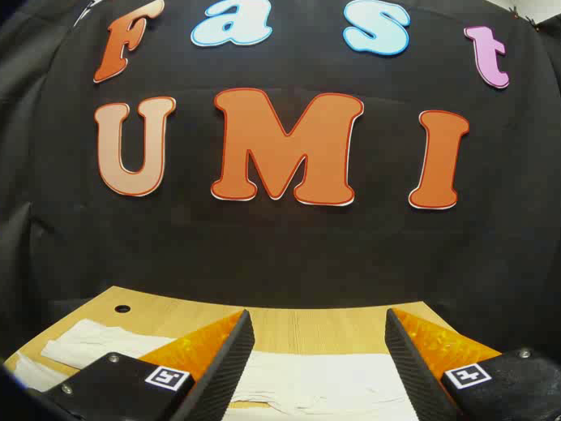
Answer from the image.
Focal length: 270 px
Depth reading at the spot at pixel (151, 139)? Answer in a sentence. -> Looking through the camera, the spot at pixel (151, 139) is about 57.1 cm away.
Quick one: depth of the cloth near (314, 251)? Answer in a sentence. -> In this image, the depth of the cloth near (314, 251) is roughly 63.7 cm.
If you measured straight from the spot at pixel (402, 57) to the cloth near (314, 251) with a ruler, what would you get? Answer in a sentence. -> The estimated distance from the cloth near (314, 251) to the spot at pixel (402, 57) is 61.7 cm.
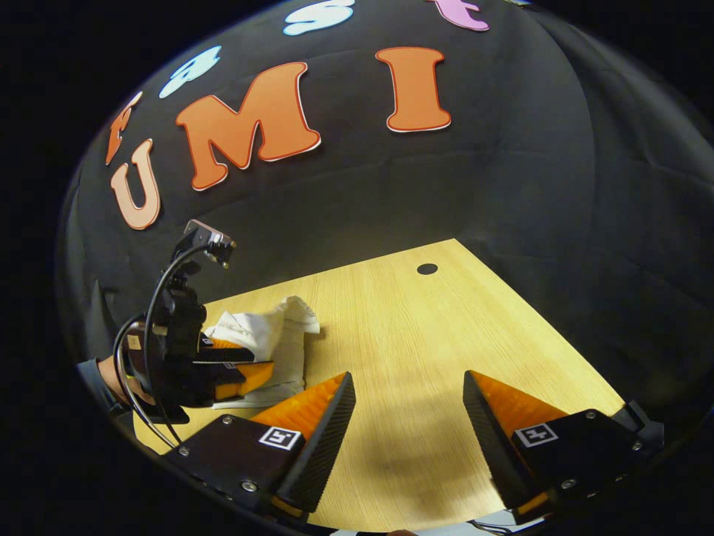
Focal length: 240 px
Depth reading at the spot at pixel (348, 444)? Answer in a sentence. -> Looking through the camera, the spot at pixel (348, 444) is about 24.9 cm away.
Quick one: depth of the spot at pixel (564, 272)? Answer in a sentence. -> In this image, the depth of the spot at pixel (564, 272) is roughly 50.2 cm.
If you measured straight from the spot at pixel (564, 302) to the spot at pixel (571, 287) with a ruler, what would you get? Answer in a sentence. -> The estimated distance from the spot at pixel (571, 287) to the spot at pixel (564, 302) is 7.3 cm.
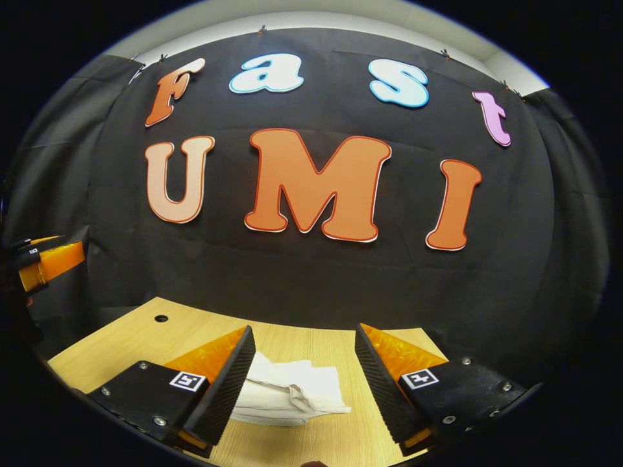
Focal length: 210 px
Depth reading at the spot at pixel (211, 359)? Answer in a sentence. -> Looking through the camera, the spot at pixel (211, 359) is about 8.9 cm away.
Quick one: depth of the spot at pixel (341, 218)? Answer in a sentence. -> In this image, the depth of the spot at pixel (341, 218) is roughly 52.6 cm.
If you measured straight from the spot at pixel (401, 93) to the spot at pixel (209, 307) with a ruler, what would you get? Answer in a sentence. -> The estimated distance from the spot at pixel (209, 307) to the spot at pixel (401, 93) is 102.3 cm.
